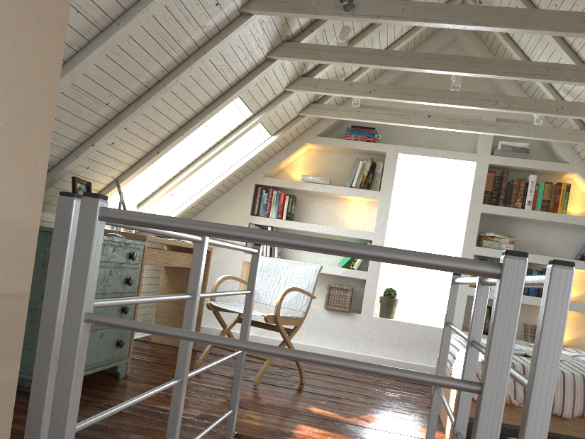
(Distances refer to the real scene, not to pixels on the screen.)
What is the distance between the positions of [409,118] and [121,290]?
2465 millimetres

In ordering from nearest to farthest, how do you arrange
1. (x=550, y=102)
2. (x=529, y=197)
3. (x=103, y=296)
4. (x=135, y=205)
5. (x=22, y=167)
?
(x=22, y=167), (x=103, y=296), (x=550, y=102), (x=135, y=205), (x=529, y=197)

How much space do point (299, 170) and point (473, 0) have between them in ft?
5.99

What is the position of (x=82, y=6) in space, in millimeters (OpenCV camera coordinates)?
(-739, -746, 2247)

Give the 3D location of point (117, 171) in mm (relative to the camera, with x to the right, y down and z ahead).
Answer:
(-1007, -271, 3587)

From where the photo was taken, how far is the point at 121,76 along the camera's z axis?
2780 mm

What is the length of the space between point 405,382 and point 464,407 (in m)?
3.22

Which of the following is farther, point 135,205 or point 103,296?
point 135,205

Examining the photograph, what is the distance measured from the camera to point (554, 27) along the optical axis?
2713 millimetres

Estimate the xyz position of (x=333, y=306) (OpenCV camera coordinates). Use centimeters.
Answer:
(33, 71, 503)

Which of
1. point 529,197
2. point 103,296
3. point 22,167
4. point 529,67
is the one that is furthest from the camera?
point 529,197

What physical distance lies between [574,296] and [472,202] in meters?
1.10

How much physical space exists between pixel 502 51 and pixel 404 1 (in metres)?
2.33

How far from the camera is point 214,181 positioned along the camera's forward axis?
15.8 feet

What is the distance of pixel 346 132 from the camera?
5.39m

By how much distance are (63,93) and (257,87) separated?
145cm

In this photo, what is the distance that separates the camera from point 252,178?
5272 millimetres

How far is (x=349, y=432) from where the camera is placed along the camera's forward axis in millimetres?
2944

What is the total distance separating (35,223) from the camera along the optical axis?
1942mm

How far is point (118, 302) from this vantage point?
1.30 metres

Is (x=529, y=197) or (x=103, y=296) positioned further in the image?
(x=529, y=197)

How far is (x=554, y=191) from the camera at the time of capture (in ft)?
16.2

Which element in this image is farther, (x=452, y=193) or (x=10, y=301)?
(x=452, y=193)
